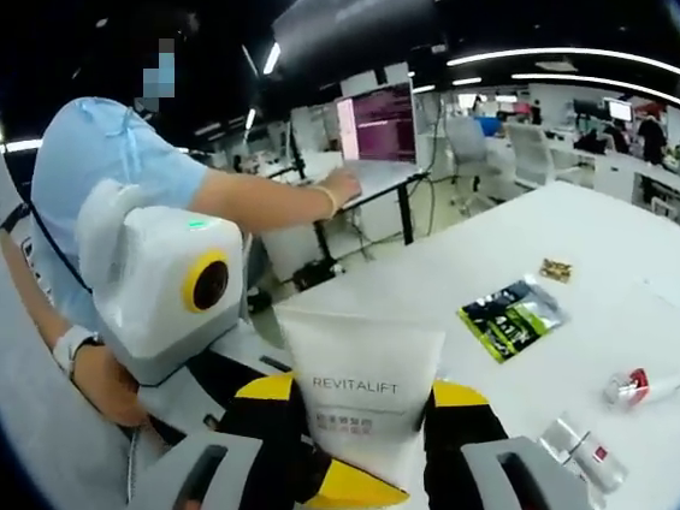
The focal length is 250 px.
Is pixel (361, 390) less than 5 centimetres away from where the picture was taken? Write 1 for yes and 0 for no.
0
